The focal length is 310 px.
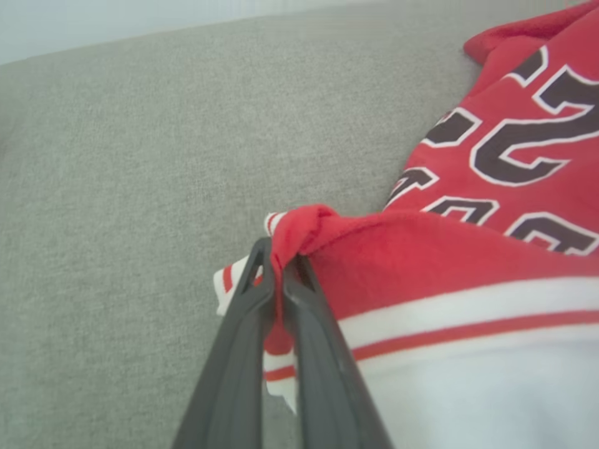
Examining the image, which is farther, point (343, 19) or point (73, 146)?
point (343, 19)

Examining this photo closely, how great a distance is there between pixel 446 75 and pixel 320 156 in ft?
0.403

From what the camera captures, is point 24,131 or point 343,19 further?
point 343,19

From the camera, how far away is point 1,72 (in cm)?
26.1

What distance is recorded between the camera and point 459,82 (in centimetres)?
22.6

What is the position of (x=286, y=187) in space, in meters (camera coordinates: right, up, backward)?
(-0.007, 0.021, -0.175)

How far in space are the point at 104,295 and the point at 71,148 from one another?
11.7cm

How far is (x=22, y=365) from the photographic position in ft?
0.408

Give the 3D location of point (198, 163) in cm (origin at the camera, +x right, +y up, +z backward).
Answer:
(-6.2, 3.8, -18.3)

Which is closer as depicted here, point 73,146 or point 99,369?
point 99,369

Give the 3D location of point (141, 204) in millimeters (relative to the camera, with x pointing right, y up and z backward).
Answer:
(-91, 12, -167)

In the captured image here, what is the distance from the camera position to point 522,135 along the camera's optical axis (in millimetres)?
176

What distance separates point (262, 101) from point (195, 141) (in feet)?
0.183

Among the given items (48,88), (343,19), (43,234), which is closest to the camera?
(43,234)

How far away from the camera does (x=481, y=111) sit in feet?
0.621

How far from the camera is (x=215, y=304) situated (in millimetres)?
142

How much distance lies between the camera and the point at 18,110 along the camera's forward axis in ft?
0.721

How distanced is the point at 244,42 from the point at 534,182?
23.6 centimetres

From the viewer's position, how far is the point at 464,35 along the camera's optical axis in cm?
26.4

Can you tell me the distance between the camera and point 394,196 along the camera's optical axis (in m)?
0.168

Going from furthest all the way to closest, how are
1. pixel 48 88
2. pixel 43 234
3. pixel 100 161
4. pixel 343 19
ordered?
pixel 343 19 → pixel 48 88 → pixel 100 161 → pixel 43 234

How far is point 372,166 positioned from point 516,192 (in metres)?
0.071

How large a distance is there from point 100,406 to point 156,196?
4.32 inches
